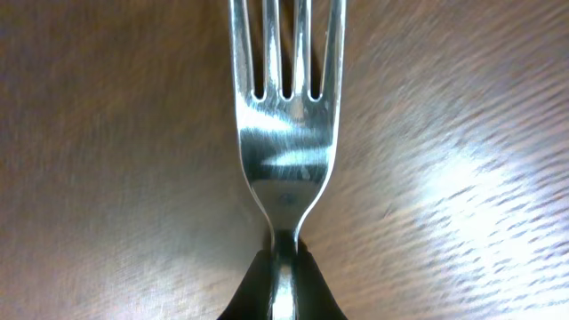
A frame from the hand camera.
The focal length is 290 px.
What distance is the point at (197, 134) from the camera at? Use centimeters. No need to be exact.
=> about 8 cm
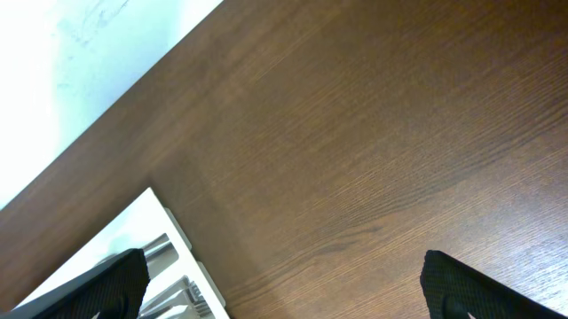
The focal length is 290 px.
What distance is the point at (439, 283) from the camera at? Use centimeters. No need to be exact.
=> about 8 cm
